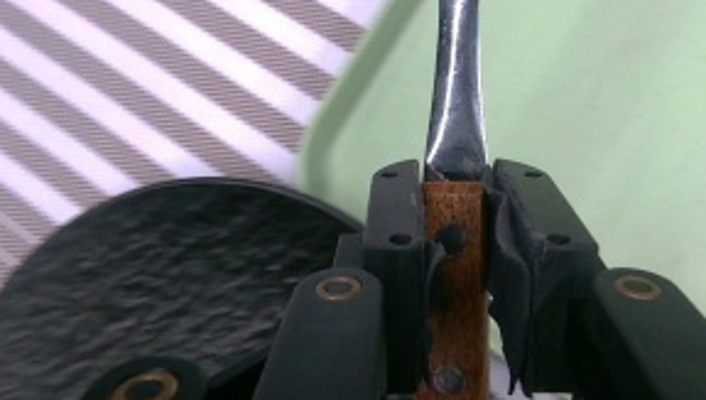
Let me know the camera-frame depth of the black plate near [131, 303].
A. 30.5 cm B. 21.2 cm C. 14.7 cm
B.
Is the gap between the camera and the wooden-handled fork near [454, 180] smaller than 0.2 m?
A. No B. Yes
B.
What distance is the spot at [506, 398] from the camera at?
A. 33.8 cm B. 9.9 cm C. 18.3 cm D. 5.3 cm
C.
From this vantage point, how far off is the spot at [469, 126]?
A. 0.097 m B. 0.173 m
A.
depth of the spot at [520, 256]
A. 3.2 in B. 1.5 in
A.
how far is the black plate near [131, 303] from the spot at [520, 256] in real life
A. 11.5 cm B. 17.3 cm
B.
